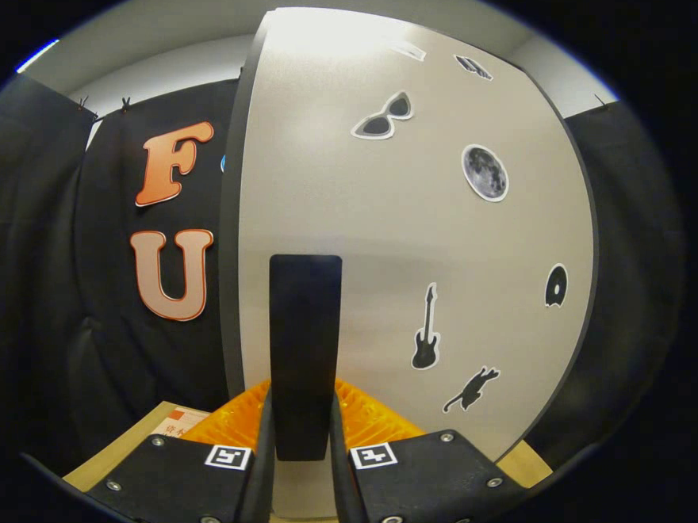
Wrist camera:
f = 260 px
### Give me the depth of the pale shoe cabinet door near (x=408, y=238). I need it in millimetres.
147

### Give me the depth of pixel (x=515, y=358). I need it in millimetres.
170

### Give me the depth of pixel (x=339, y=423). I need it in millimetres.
91

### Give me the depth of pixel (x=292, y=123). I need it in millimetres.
132

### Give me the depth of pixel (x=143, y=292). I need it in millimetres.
588

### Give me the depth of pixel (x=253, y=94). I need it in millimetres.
127

